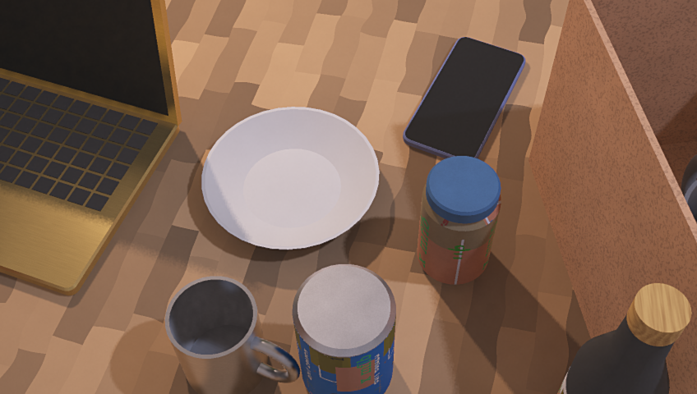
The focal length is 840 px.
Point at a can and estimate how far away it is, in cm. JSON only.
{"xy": [345, 331], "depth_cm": 58.3}
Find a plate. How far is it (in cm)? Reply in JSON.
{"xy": [290, 177], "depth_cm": 79.3}
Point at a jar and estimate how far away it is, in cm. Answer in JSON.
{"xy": [458, 219], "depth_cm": 64.5}
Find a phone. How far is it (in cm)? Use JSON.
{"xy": [464, 99], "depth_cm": 84.0}
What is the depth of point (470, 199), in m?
0.645
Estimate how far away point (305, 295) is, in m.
0.600
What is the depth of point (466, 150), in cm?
80.2
